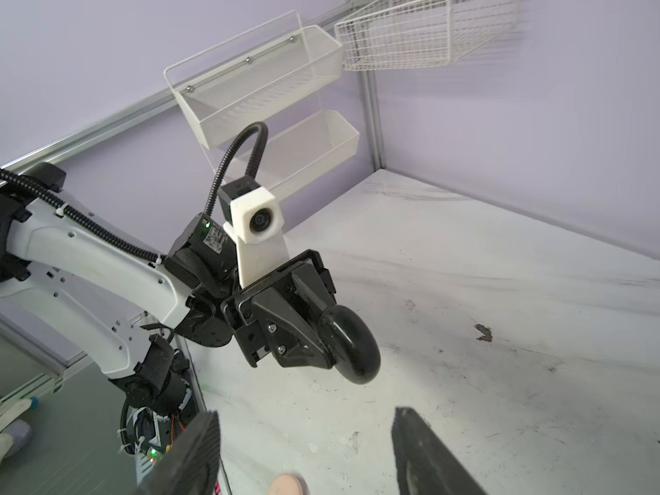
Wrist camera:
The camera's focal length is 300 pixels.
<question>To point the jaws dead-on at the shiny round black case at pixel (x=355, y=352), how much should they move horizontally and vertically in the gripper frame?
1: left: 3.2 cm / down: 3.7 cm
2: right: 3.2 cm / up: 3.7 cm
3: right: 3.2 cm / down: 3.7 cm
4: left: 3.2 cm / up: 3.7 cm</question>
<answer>3</answer>
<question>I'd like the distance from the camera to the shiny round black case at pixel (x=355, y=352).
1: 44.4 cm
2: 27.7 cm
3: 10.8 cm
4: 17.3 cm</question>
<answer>4</answer>
